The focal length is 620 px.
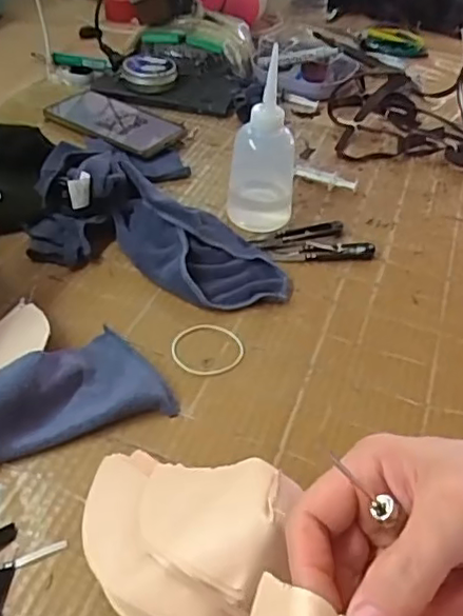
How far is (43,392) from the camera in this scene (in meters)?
0.43

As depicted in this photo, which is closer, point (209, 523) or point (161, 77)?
point (209, 523)

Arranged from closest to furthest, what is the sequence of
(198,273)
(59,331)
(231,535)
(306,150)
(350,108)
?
1. (231,535)
2. (59,331)
3. (198,273)
4. (306,150)
5. (350,108)

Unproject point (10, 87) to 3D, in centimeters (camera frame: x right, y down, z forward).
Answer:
(-30.2, -30.2, 86.4)

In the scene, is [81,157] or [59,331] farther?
[81,157]

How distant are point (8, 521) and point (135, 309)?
0.655 ft

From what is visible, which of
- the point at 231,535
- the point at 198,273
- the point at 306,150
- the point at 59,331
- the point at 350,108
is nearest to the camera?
the point at 231,535

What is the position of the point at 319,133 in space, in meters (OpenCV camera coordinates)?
(0.112, -0.223, 0.778)

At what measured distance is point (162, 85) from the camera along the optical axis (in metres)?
0.80

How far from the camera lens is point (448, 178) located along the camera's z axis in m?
0.70

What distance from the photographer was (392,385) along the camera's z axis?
47.9 centimetres

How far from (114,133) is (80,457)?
1.427 ft

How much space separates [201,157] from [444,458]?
20.97 inches

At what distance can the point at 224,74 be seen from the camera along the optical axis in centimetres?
84.0

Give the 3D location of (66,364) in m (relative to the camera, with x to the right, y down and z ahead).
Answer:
(-0.119, 0.041, 0.463)

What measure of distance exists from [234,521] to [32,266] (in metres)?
0.33

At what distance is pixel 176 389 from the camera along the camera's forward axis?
469mm

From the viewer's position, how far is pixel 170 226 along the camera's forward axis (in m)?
0.57

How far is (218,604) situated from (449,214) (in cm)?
48.3

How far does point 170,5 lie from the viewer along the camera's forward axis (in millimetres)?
843

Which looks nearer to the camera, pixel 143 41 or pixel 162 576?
pixel 162 576

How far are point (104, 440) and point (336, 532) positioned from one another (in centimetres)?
22.6

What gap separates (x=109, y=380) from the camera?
464 mm
